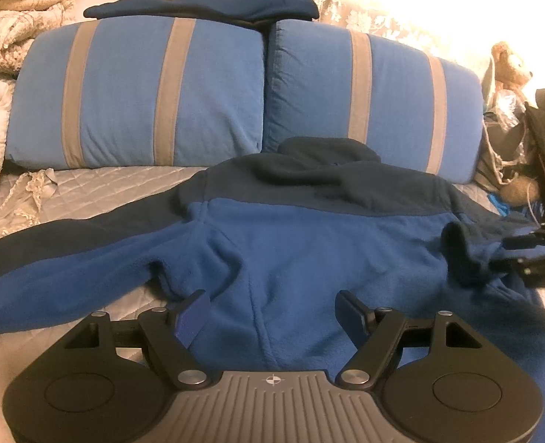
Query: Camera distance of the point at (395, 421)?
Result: Maybe 4.1 cm.
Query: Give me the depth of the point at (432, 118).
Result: Estimated at 52.4 cm.
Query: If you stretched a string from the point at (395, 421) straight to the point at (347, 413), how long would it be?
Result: About 1.1 cm, straight-line.
